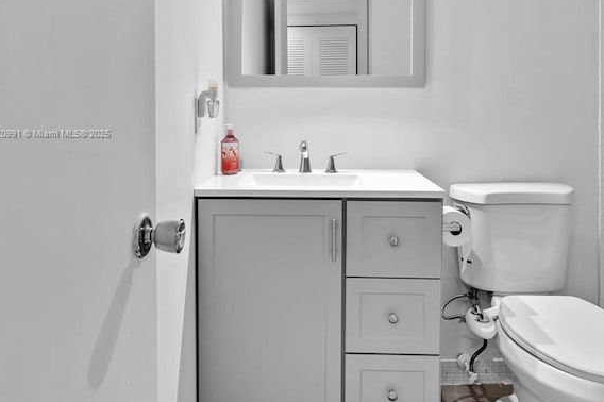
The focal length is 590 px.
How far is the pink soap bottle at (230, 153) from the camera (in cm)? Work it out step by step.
Edge pixels: (230, 125), (230, 175)
Real size: about 20.2 cm
Size in pixels = 175 - 125 = 50 px
Depth = focal length * real size / size in pixels = 590 * 20.2 / 50 = 238.4 cm
